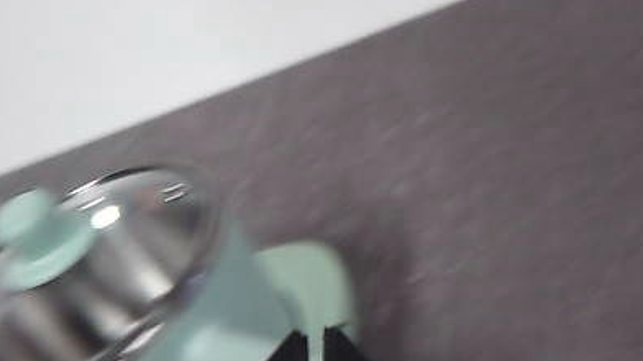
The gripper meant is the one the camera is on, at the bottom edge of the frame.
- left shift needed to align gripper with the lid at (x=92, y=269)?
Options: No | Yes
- Yes
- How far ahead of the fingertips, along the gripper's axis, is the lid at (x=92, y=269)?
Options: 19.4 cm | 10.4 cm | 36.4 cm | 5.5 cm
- 19.4 cm
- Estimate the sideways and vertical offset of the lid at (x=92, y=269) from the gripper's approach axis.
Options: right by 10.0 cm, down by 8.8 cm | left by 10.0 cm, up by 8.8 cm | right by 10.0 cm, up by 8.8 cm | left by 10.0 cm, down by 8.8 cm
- left by 10.0 cm, down by 8.8 cm
